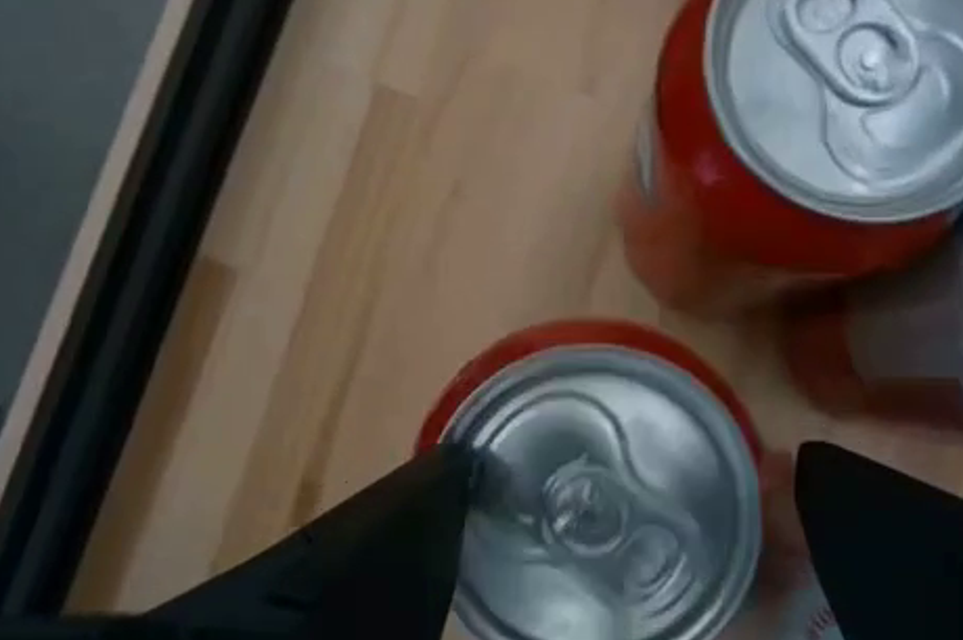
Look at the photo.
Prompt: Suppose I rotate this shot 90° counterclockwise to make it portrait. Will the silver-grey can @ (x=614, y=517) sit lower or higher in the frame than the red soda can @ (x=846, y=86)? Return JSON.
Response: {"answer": "lower"}

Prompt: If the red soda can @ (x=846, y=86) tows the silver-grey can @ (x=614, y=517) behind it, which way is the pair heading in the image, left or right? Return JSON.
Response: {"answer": "right"}

